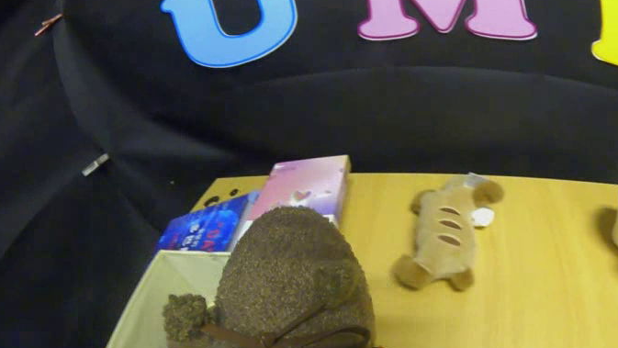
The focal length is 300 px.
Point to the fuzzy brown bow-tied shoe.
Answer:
[288,312]

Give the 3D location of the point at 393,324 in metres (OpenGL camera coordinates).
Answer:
(0.110, -0.231, -0.346)

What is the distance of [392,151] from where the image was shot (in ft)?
2.291

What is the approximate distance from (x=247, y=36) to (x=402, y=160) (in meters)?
0.501

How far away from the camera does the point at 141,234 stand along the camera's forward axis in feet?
3.206

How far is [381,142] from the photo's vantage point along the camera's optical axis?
2.275 ft

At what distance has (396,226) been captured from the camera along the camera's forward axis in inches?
20.06

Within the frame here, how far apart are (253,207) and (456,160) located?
0.469 meters

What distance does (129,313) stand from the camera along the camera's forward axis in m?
0.301

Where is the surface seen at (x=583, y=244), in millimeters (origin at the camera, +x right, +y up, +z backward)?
(453, -109, -335)

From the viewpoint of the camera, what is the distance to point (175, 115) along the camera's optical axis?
2.763ft

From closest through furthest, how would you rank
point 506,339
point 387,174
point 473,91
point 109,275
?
point 506,339 < point 473,91 < point 387,174 < point 109,275

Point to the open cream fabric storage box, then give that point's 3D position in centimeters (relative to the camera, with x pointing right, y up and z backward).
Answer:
(137, 331), at (-24.0, -21.2, -29.7)

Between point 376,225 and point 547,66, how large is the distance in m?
0.523

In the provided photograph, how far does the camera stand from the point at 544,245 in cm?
36.6

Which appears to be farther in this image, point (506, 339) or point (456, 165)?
point (456, 165)

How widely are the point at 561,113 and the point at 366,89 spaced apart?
1.419ft

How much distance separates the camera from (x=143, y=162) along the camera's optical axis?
956 mm

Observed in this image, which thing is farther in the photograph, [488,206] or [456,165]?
[456,165]
